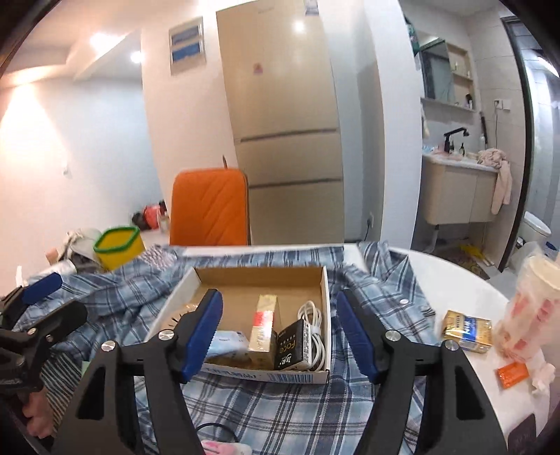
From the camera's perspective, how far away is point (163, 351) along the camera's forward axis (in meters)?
0.062

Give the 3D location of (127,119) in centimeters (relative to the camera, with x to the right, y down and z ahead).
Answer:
(-222.4, -170.9, 220.6)

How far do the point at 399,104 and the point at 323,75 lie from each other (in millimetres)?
431

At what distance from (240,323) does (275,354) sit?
9.7 cm

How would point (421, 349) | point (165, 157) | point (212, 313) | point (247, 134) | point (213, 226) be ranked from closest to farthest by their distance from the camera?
point (421, 349)
point (212, 313)
point (213, 226)
point (247, 134)
point (165, 157)

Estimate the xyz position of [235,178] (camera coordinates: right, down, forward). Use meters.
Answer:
(-0.110, -0.144, 0.516)

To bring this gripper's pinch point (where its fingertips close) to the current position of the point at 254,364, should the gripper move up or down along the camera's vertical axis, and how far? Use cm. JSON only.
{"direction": "down", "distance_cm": 11.1}

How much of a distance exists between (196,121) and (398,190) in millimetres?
1478

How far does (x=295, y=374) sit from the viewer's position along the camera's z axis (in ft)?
0.631

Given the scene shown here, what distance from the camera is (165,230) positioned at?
8.005 feet

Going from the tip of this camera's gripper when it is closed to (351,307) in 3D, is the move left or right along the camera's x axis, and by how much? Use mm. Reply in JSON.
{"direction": "right", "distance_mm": 33}

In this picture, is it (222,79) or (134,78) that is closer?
(222,79)

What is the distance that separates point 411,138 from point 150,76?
6.539ft

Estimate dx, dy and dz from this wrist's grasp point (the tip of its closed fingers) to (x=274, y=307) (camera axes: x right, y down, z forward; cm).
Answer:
(-0.8, 5.2, 12.7)

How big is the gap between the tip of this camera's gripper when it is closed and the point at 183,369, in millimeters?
79

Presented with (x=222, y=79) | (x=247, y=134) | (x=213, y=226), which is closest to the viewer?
(x=213, y=226)

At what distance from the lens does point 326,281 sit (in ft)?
1.010

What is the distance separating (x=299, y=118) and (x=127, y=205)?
279.5cm

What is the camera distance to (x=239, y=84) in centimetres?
83.0

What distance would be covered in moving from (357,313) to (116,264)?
21.22 inches

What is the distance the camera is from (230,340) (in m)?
0.233

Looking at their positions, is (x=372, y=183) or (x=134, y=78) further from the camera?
(x=134, y=78)

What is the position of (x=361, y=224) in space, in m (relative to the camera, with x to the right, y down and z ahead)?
(0.664, -0.092, 1.678)

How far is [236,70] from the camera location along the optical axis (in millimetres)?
792

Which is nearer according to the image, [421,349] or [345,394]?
[421,349]

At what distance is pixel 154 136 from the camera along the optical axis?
145.3 cm

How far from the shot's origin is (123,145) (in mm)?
2241
